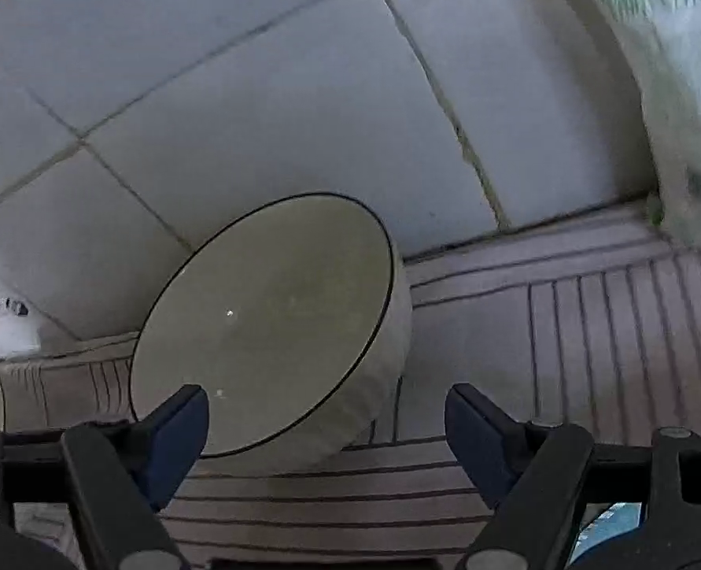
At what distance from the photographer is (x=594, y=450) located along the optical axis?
8.7cm

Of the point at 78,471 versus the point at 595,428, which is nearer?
the point at 78,471

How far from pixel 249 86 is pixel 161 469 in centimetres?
16.3

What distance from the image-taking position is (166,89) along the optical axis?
222 mm

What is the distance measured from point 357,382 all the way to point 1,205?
243 millimetres

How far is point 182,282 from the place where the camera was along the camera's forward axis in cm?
25.3

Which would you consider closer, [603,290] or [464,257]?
[603,290]

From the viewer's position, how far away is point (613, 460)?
8.2 centimetres

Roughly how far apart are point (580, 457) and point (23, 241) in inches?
12.99

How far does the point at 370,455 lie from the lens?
21.7 centimetres

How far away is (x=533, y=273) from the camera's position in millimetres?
228

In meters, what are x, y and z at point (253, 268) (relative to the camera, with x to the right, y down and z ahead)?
(-0.042, -0.007, 0.250)

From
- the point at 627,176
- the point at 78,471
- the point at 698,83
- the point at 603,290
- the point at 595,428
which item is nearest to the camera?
the point at 78,471

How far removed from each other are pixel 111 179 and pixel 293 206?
9.9 cm

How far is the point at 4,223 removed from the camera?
301 millimetres

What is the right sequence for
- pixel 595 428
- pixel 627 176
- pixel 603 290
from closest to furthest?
1. pixel 595 428
2. pixel 603 290
3. pixel 627 176

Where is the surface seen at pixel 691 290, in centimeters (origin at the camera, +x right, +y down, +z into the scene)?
(12.4, 0.3, 18.7)

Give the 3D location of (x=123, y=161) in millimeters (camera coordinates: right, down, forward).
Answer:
(-106, -57, 256)

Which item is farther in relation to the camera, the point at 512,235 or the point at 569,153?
the point at 512,235

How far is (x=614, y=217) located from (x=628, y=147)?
0.097 feet

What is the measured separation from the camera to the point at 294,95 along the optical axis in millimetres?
220

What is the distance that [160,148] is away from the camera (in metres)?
0.25

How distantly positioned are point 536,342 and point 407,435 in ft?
0.19
